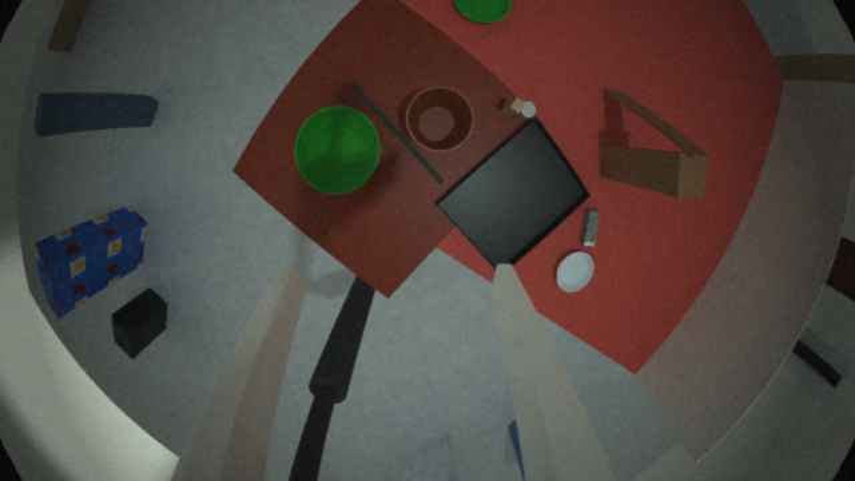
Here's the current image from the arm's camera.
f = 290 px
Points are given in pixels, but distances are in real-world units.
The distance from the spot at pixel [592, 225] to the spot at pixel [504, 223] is 16.6 centimeters.
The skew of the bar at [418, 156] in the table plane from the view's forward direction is 37°.
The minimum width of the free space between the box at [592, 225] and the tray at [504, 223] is 2.3 centimeters.
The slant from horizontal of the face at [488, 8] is 1°.
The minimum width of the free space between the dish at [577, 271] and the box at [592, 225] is 1.2 centimeters.
